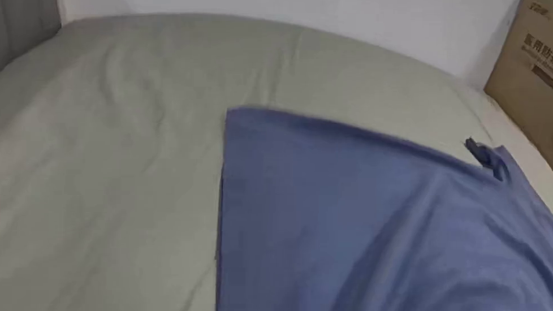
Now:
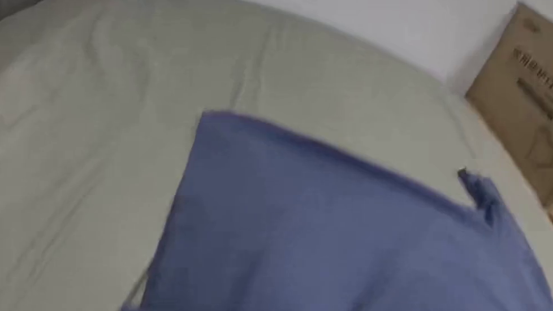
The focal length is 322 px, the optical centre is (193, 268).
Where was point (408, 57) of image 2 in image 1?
[421, 54]
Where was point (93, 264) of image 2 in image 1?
[126, 305]
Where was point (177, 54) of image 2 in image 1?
[192, 79]
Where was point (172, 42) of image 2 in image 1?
[185, 67]
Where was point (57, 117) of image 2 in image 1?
[79, 155]
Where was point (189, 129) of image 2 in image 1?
[211, 157]
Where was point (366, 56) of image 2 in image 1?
[379, 58]
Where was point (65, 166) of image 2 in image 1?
[91, 206]
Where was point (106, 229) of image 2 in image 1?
[136, 268]
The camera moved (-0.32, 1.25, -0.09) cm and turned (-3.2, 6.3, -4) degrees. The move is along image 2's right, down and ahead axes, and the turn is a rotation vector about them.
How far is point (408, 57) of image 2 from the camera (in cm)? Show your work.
Match in image 1: (421, 54)
Lens distortion: too large to triangulate
Depth: about 78.5 cm
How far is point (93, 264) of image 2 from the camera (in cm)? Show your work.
Match in image 1: (126, 305)
Lens distortion: small
Corrected for the turn = (126, 305) rotated by (3.2, -6.3, 4) degrees = (87, 282)
Disparity in y = 282 - 264 = 18 px
Pixels from centre = 282 - 268 = 14 px
Depth = (focal length * move down - pixels from centre * move ahead) / disparity = (322 * 1.25 - 14 * (-0.09)) / 18 = (402.5 - (-1.26)) / 18 = 403.76 / 18 = 22.4 cm
